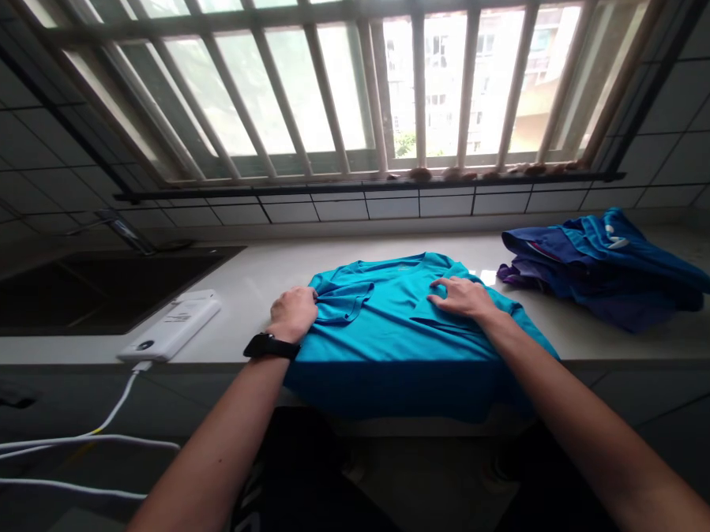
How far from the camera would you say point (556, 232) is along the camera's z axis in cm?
40.0

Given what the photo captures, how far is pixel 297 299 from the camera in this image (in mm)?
409

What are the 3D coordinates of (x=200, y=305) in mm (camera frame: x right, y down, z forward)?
(-274, 98, 518)

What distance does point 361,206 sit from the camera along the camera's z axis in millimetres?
725

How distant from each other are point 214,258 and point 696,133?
1262 millimetres

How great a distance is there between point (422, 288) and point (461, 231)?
14.86 inches

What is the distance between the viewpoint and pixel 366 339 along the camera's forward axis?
15.04 inches

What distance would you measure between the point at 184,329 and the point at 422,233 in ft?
2.05

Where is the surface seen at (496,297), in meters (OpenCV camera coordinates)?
(0.245, 0.072, 0.389)

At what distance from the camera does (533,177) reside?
1.857 ft

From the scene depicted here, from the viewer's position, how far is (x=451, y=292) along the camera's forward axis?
0.39 metres

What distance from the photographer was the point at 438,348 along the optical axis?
0.34 metres

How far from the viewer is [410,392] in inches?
16.42

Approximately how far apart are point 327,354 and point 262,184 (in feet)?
2.04

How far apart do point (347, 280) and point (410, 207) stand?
34.8 centimetres

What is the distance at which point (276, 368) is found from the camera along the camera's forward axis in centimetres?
31.9

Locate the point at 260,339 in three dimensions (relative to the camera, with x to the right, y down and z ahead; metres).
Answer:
(-0.117, 0.126, 0.347)

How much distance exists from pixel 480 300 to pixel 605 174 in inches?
23.11
